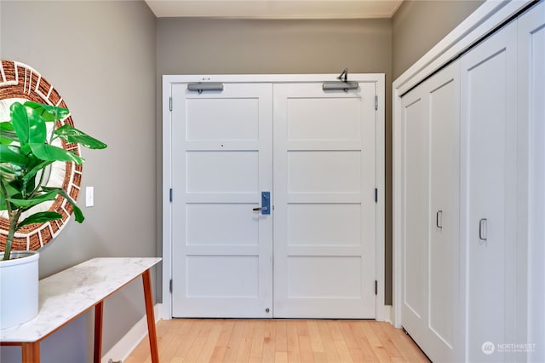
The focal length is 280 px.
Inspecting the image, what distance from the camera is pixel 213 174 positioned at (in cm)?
252

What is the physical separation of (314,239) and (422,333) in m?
1.02

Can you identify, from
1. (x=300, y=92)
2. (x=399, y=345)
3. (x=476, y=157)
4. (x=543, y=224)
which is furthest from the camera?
(x=300, y=92)

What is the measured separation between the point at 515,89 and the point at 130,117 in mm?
2275

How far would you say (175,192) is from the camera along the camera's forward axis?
99.4 inches

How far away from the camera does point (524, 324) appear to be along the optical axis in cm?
118

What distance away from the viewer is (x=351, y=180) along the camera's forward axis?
8.18 feet

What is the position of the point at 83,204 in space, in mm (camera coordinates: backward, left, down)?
(-1601, 1061, 127)

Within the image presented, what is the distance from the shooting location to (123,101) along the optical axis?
2.00 metres

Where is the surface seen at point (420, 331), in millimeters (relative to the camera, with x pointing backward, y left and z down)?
(-2049, -1064, 1082)

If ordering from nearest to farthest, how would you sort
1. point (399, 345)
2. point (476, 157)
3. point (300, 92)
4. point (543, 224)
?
point (543, 224)
point (476, 157)
point (399, 345)
point (300, 92)

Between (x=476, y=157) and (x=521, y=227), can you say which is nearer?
(x=521, y=227)

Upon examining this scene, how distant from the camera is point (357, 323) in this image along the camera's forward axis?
2441 millimetres

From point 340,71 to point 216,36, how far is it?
1.13 m

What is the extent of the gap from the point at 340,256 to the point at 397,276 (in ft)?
1.58

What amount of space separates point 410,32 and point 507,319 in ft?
6.32

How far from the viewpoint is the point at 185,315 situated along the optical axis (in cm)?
252

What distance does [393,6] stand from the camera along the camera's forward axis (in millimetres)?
2322

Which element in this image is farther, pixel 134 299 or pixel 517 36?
pixel 134 299

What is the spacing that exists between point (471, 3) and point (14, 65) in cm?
214

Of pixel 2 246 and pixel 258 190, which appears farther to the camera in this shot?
pixel 258 190

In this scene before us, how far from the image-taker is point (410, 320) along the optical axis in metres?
2.19

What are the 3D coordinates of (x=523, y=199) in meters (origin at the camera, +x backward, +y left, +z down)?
(-1.18, -1.04, 0.08)
